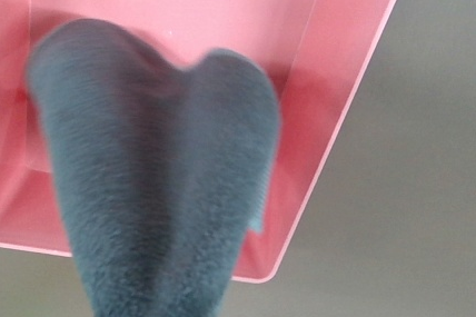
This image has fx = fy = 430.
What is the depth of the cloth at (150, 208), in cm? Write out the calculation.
Physical size: about 7.7 cm
Edge pixels: (66, 230), (268, 178)
Apparent size = sqrt((268 - 66)^2 + (230 - 178)^2) = 209 px
Distance = focal length * physical size / apparent size = 430 * 7.7 / 209 = 15.8 cm
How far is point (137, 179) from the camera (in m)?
0.15
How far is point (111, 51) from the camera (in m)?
0.26
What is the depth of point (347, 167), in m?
0.42
